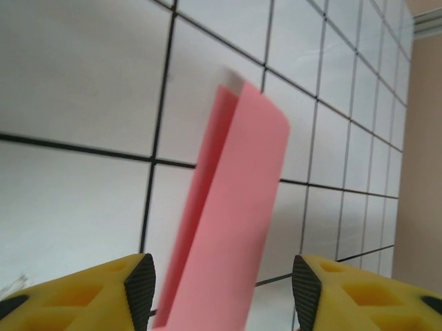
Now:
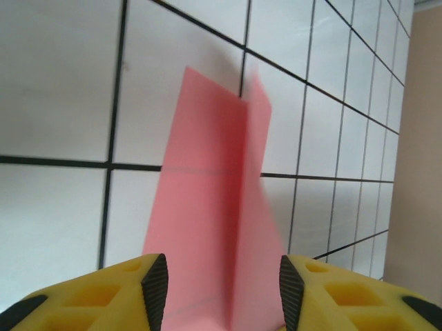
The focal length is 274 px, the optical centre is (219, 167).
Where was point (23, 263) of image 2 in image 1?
[83, 238]
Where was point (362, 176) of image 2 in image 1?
[367, 190]
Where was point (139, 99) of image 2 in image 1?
[179, 106]
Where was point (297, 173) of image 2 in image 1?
[308, 181]
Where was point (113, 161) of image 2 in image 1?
[156, 157]
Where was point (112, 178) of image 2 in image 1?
[155, 172]
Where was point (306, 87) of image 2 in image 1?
[317, 103]
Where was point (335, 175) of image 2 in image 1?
[343, 186]
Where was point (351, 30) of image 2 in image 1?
[356, 54]
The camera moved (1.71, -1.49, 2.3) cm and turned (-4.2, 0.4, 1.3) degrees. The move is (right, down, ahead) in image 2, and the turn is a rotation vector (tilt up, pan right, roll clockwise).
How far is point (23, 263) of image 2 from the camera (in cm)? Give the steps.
In image 1: (83, 238)
Lens distortion: small
Without the rotation = (83, 238) rotated by (4.2, -0.4, -1.3) degrees = (84, 220)
Disparity in x = 84 - 23 = 61 px
Pixels from centre = 84 - 219 = -135 px
Depth = (focal length * move right - pixels from centre * move ahead) / disparity = (274 * 1.71 - (-135) * 2.3) / 61 = (468.54 - (-310.5)) / 61 = 779.04 / 61 = 12.8 cm
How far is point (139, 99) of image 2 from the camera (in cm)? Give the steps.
In image 1: (179, 106)
Lens distortion: small
Without the rotation = (179, 106) rotated by (4.2, -0.4, -1.3) degrees = (175, 85)
Disparity in x = 175 - 139 = 36 px
Pixels from centre = 175 - 219 = -44 px
Depth = (focal length * move right - pixels from centre * move ahead) / disparity = (274 * 1.71 - (-44) * 2.3) / 36 = (468.54 - (-101.2)) / 36 = 569.74 / 36 = 15.8 cm
